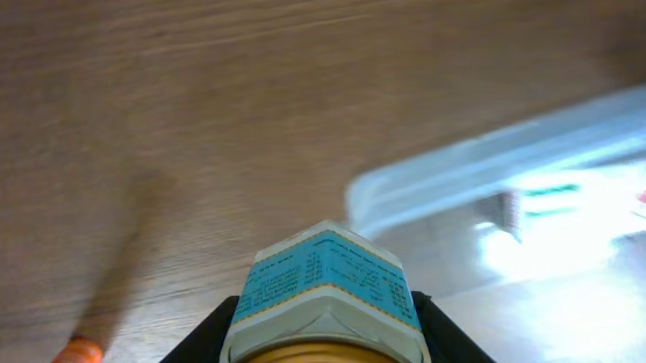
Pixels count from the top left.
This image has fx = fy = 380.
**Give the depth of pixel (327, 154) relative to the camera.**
25.0 cm

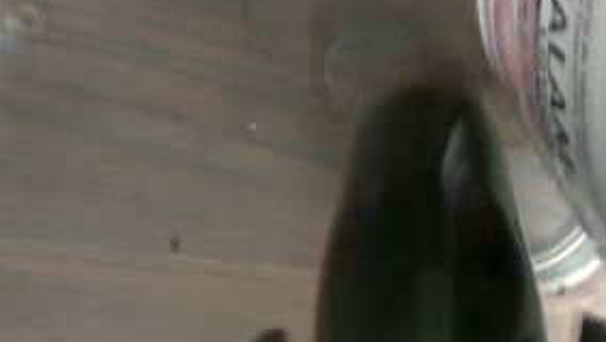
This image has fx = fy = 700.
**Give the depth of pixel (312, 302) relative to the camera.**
18.6 cm

